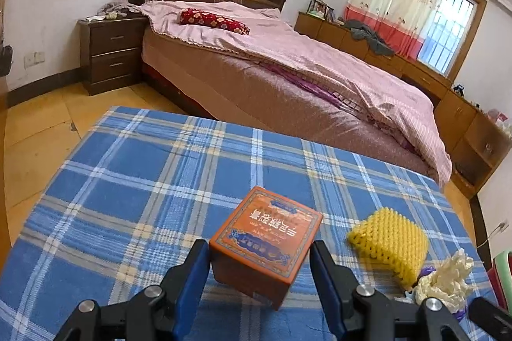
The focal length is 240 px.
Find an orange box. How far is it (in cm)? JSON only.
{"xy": [260, 248], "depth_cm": 10.9}
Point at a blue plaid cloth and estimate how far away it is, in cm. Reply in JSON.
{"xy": [151, 181], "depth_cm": 19.7}
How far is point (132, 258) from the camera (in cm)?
14.3
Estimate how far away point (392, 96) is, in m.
1.042
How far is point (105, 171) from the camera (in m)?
0.188
